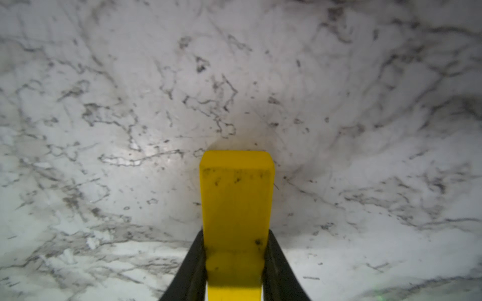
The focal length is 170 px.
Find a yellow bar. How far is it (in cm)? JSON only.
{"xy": [236, 173], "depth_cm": 6.8}
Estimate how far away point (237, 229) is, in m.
0.076
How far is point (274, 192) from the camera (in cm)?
8.7
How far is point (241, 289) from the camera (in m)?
0.086
